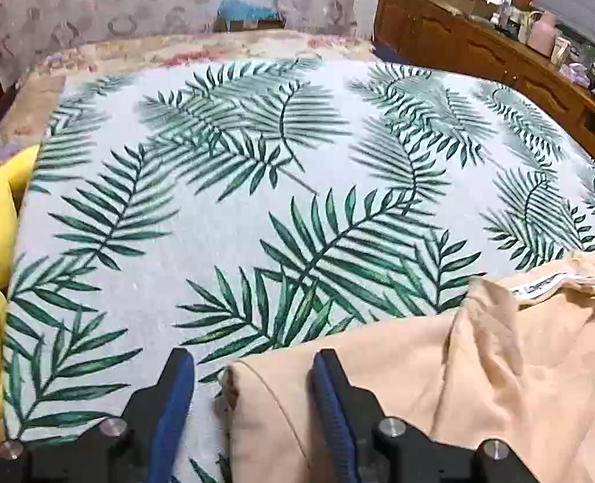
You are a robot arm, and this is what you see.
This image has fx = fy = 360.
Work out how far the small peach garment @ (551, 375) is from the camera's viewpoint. Approx. 5.8 inches.
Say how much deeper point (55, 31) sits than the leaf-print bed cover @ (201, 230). Approx. 46.9 inches.
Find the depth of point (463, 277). Approx. 7.7 inches.
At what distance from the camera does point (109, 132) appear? Approx. 9.4 inches.
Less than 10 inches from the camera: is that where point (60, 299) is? Yes.
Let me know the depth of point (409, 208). Approx. 9.0 inches.
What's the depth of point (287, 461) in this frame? Approx. 4.1 inches.
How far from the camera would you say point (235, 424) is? Approx. 4.4 inches.
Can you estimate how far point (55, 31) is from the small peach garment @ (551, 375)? Approx. 89.4 inches.
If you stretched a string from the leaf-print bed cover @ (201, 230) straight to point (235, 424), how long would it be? Approx. 4.3 inches.
